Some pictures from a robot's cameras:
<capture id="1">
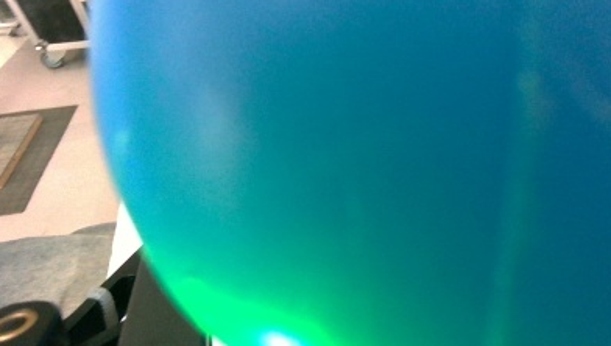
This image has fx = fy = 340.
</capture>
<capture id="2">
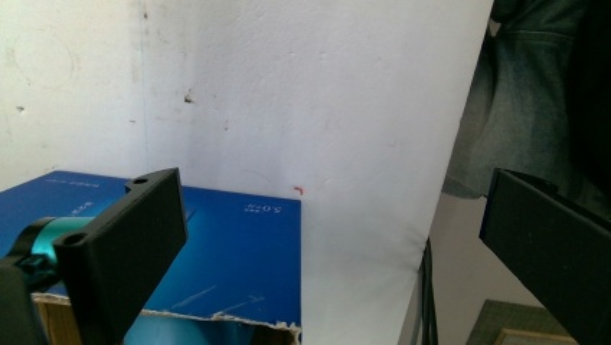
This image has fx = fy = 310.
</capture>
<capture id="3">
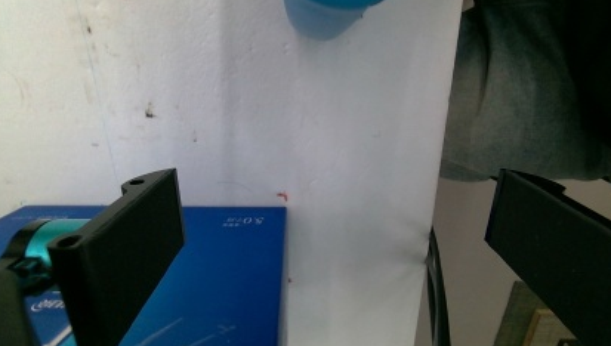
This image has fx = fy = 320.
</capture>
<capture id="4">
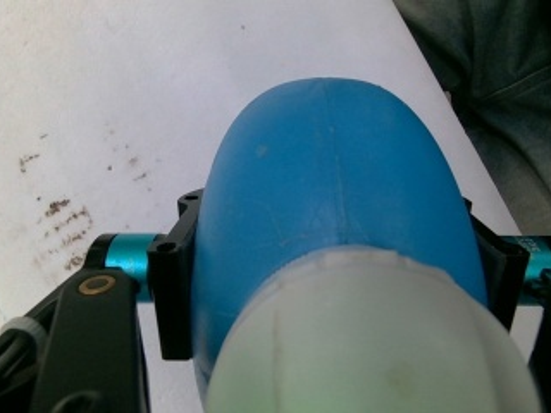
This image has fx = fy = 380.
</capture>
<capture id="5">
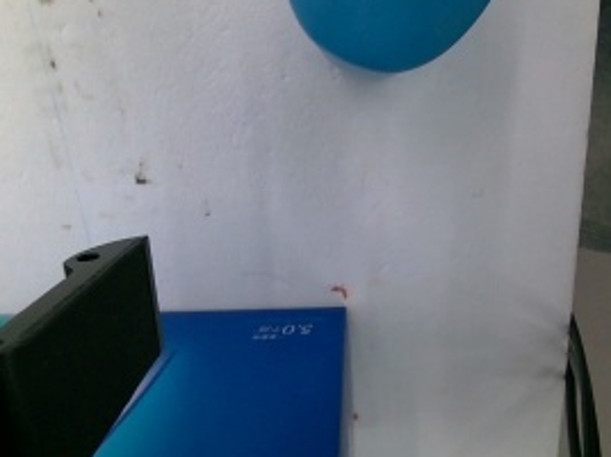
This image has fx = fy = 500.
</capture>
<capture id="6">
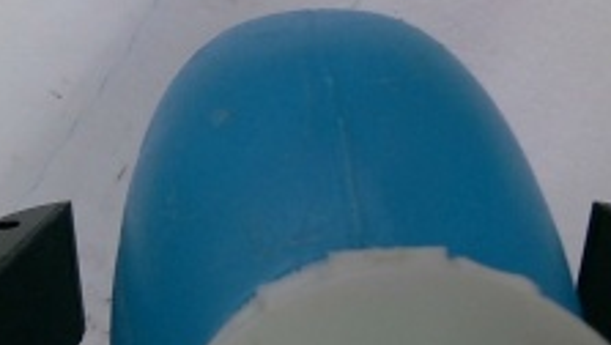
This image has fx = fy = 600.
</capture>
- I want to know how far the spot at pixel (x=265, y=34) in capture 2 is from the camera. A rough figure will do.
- Relative to the camera, the spot at pixel (x=265, y=34) in capture 2 sits at a depth of 0.3m.
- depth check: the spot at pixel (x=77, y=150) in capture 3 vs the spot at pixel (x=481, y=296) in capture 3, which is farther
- In terms of distance to the camera, between the spot at pixel (x=77, y=150) in capture 3 and the spot at pixel (x=481, y=296) in capture 3 the larger belongs to the spot at pixel (x=481, y=296) in capture 3.
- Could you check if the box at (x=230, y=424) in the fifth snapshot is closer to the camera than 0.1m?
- No.
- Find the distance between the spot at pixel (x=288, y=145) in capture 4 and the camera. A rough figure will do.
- The image puts the spot at pixel (x=288, y=145) in capture 4 at a depth of 0.1m.
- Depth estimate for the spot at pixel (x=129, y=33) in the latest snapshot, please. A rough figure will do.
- Looking through the camera, the spot at pixel (x=129, y=33) in the latest snapshot is about 0.2m away.
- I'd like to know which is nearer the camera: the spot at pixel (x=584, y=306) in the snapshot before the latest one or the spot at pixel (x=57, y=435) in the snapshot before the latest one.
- The nearer to the camera, of the spot at pixel (x=584, y=306) in the snapshot before the latest one and the spot at pixel (x=57, y=435) in the snapshot before the latest one, is the spot at pixel (x=57, y=435) in the snapshot before the latest one.
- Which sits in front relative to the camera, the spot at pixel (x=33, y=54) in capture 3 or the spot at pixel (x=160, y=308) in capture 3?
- Between the spot at pixel (x=33, y=54) in capture 3 and the spot at pixel (x=160, y=308) in capture 3, the one that comes first in depth is the spot at pixel (x=160, y=308) in capture 3.
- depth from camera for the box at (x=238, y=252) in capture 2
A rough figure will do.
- The distance between the camera and the box at (x=238, y=252) in capture 2 comes out to 0.2m.
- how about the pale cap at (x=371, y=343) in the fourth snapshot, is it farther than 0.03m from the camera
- Yes.
